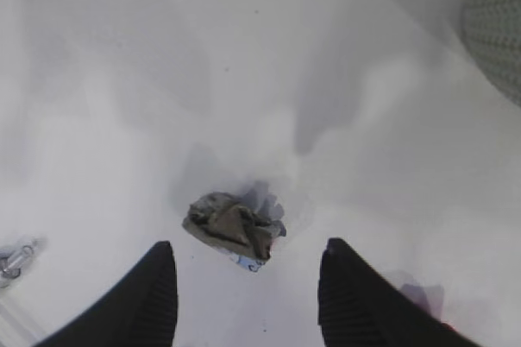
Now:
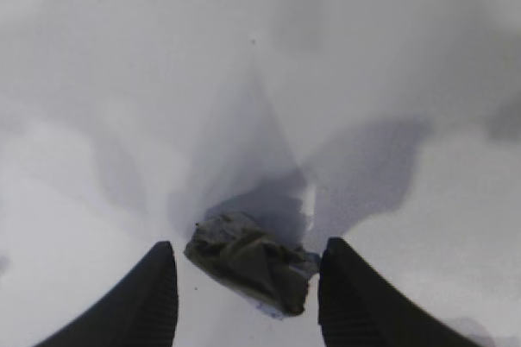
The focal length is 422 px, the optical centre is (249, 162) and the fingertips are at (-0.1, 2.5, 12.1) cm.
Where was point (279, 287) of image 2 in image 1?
[251, 241]
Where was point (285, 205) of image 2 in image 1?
[256, 187]
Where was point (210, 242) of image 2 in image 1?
[200, 214]
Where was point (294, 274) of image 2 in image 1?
[262, 230]
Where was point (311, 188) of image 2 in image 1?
[276, 173]
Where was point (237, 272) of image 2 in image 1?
[221, 233]
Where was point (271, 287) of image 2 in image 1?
[245, 239]
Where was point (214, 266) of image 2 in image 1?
[204, 231]
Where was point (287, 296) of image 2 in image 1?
[258, 247]
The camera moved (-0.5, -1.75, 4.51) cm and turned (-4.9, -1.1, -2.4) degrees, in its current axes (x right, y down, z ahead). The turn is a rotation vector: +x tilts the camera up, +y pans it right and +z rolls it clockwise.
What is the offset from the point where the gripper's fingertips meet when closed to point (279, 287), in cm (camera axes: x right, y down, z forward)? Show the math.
Same point in image 1: (251, 241)
Lens distortion: small
With the camera's turn undone = (251, 241) rotated by (4.9, 1.1, 2.4) degrees = (257, 204)
Parallax in y = 204 - 287 = -83 px
Pixels from centre = 204 - 162 = 42 px
Depth = (focal length * move down - pixels from centre * move ahead) / parallax = (422 * (-1.75) - 42 * 4.51) / (-83) = (-738.5 - 189.42) / (-83) = -927.92 / (-83) = 11.2 cm
Right of the camera = (x - centre x) * depth / focal length = (279 - 249) * 11.2 / 422 = 0.8 cm
Down from the camera = (y - centre y) * depth / focal length = (287 - 162) * 11.2 / 422 = 3.3 cm
From the fingertips = (right, down, depth) - fingertips = (0.8, 3.3, 11.2) - (-0.1, 2.5, 12.1) = (0.9, 0.8, -0.9) cm
Between the fingers? yes
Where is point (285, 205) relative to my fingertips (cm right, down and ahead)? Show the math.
Same point in image 1: (256, 187)
Lens distortion: small
With the camera's turn undone = (256, 187) rotated by (4.9, 1.1, 2.4) degrees = (264, 151)
Parallax in y = 151 - 205 = -54 px
Pixels from centre = 151 - 162 = -11 px
Depth = (focal length * move down - pixels from centre * move ahead) / parallax = (422 * (-1.75) - (-11) * 4.51) / (-54) = (-738.5 - (-49.61)) / (-54) = -688.89 / (-54) = 12.8 cm
Right of the camera = (x - centre x) * depth / focal length = (285 - 249) * 12.8 / 422 = 1.1 cm
Down from the camera = (y - centre y) * depth / focal length = (205 - 162) * 12.8 / 422 = 1.3 cm
From the fingertips = (right, down, depth) - fingertips = (1.1, 1.3, 12.8) - (-0.1, 2.5, 12.1) = (1.2, -1.2, 0.7) cm
Between the fingers? maybe
